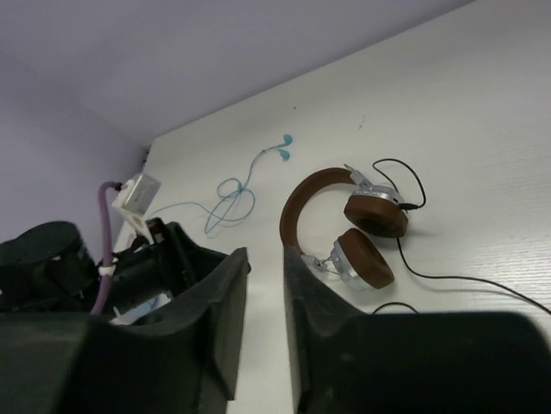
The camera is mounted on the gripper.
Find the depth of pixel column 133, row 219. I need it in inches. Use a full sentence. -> The image puts pixel column 133, row 219 at a depth of 13.8 inches.
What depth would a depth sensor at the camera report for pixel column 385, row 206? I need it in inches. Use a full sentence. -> Looking through the camera, pixel column 385, row 206 is about 15.5 inches away.
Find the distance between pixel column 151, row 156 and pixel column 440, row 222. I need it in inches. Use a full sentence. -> The segment joining pixel column 151, row 156 and pixel column 440, row 222 has a length of 31.1 inches.
